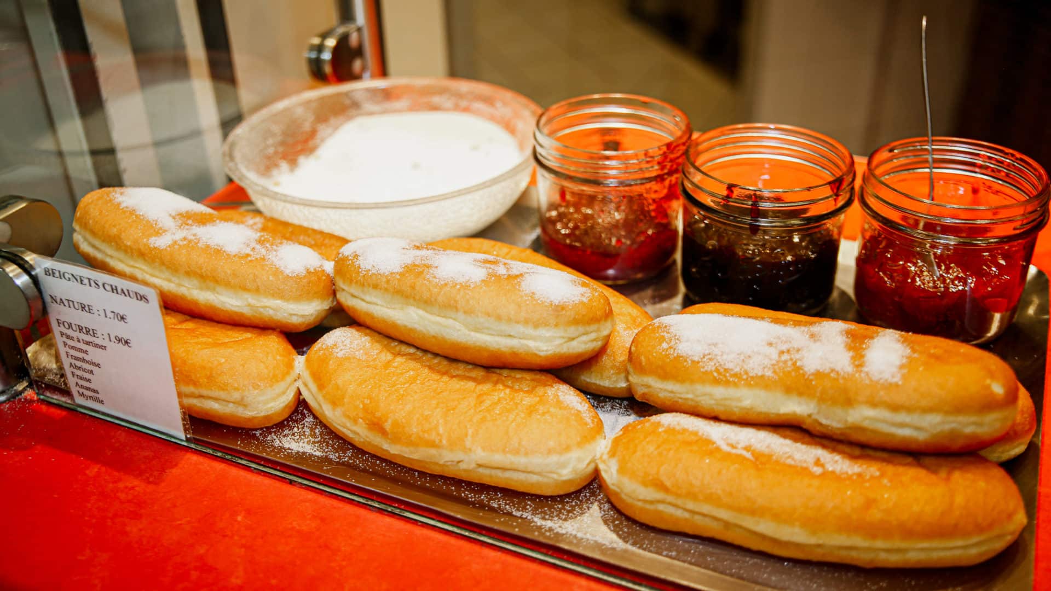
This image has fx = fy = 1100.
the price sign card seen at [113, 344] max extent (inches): 3.9
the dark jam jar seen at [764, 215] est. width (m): 0.091
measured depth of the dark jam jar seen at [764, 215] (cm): 53.1
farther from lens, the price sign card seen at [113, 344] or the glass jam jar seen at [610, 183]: glass jam jar
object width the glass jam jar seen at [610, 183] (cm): 7.5
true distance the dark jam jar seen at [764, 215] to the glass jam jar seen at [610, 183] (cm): 8.7
